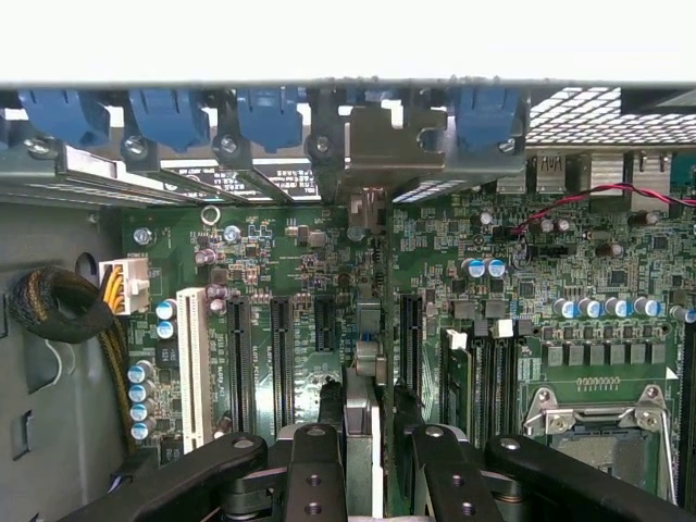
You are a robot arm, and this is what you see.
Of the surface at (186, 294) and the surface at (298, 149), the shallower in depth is the surface at (298, 149).
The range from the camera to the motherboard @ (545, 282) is 20.8 centimeters.
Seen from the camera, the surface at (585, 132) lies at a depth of 14.5 centimeters.
